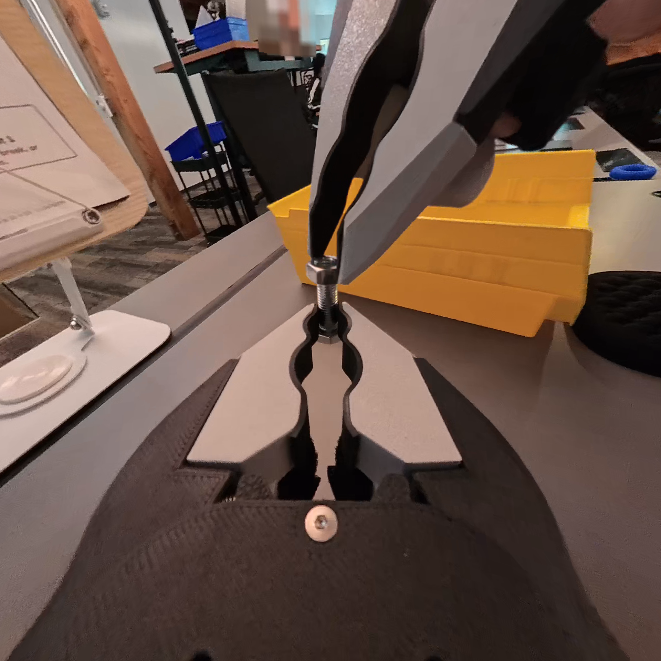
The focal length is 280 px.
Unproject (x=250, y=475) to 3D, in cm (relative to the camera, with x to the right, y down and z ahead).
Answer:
(-1.8, 3.2, 6.2)

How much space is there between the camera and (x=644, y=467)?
0.518 feet

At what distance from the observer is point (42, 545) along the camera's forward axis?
0.172 meters

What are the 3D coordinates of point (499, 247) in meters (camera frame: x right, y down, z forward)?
(0.123, -0.060, 0.201)

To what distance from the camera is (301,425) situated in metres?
0.072

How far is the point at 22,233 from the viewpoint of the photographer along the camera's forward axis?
0.191 metres

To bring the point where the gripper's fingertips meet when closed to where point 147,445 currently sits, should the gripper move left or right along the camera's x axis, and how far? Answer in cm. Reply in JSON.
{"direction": "left", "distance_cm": 4.4}

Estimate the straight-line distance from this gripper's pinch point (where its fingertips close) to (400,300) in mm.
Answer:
161

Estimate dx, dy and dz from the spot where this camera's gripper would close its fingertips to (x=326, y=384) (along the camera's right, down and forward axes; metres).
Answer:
(-0.003, 0.061, 0.084)

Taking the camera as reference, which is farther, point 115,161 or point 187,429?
point 115,161

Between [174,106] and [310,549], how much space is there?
590.0 cm

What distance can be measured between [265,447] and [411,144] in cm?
9.3

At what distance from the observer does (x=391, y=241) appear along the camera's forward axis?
10.4 cm

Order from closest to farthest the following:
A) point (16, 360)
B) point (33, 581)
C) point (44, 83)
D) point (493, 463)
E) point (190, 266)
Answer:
point (493, 463) < point (33, 581) < point (44, 83) < point (16, 360) < point (190, 266)

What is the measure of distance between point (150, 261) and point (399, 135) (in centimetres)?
300.2

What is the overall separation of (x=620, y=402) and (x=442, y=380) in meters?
0.194

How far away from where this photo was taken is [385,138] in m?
0.089

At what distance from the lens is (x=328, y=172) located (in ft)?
0.366

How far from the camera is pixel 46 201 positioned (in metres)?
0.211

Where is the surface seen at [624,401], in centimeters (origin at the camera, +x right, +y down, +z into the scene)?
(20.0, 4.8, 18.9)

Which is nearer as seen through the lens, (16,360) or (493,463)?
(493,463)

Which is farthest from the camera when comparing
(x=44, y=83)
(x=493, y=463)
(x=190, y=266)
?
(x=190, y=266)

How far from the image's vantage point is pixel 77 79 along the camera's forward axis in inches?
122.37

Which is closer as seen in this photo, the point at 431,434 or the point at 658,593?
the point at 431,434

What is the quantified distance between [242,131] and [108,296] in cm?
199.9

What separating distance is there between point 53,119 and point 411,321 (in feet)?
1.153

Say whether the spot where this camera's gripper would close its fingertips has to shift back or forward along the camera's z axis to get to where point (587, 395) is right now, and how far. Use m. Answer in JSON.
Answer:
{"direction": "forward", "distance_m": 0.043}
